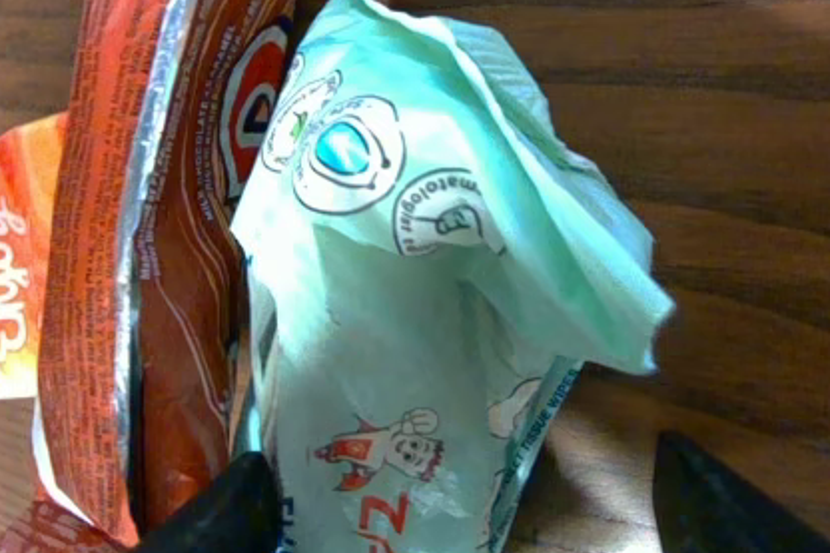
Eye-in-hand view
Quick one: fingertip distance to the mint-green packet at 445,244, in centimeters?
4.2cm
